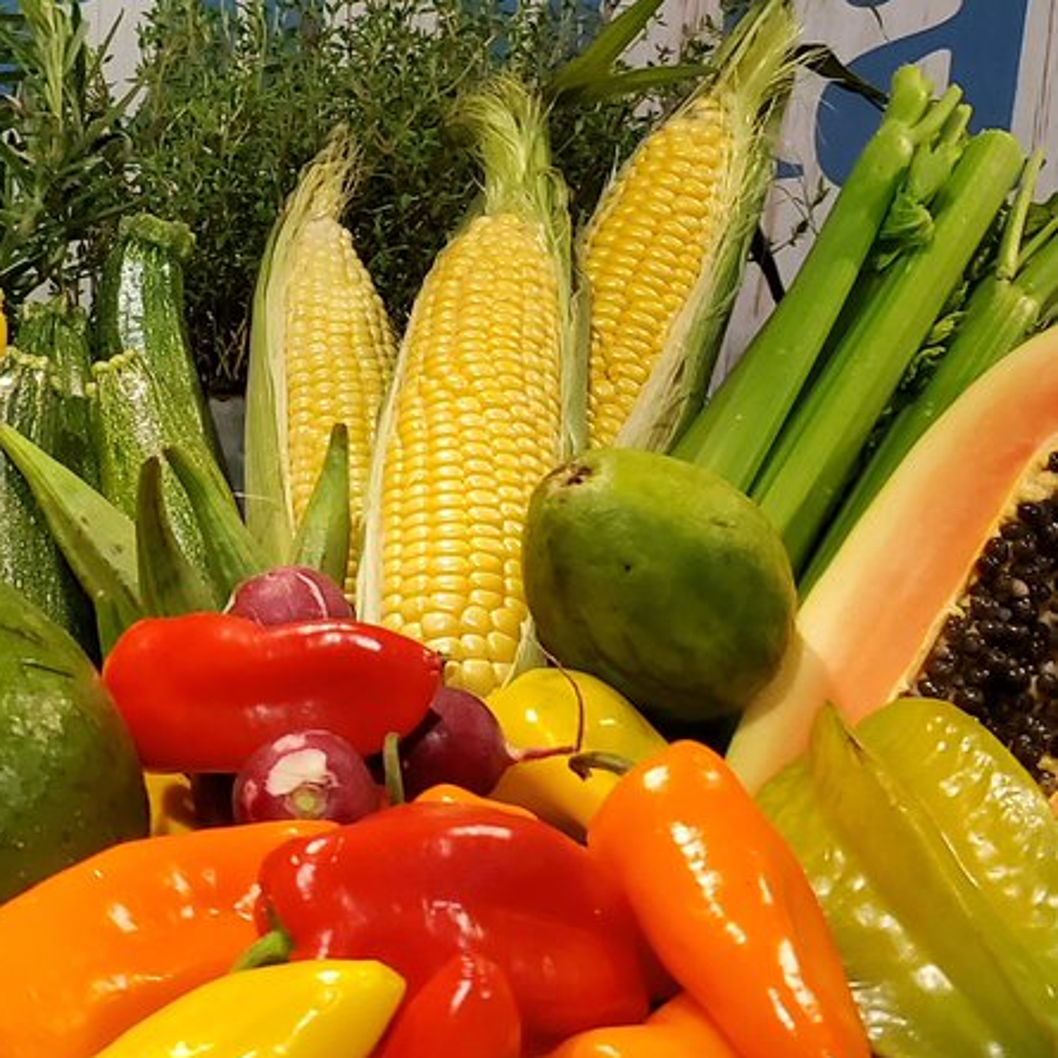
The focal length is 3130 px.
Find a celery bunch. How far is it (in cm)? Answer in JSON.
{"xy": [883, 319], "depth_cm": 91.5}
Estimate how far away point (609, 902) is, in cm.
66.1
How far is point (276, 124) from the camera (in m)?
0.985
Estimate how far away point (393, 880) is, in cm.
63.8
